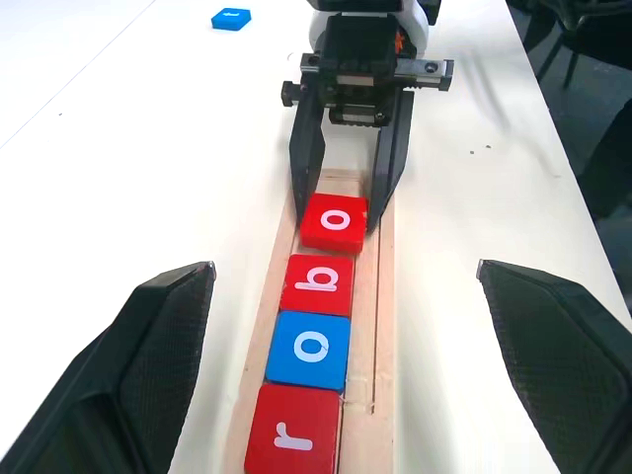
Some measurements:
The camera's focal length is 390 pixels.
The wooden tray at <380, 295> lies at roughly 17.7 cm from the camera.
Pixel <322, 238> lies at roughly 18.6 cm from the camera.
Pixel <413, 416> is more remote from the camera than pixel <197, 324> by 5.8 cm.
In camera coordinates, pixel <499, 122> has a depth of 26.5 cm.
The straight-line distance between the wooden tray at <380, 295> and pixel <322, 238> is 3.8 cm.
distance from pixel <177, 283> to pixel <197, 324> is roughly 1.4 cm
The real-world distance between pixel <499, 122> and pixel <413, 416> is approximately 20.9 cm.
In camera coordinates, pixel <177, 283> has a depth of 8.2 cm.
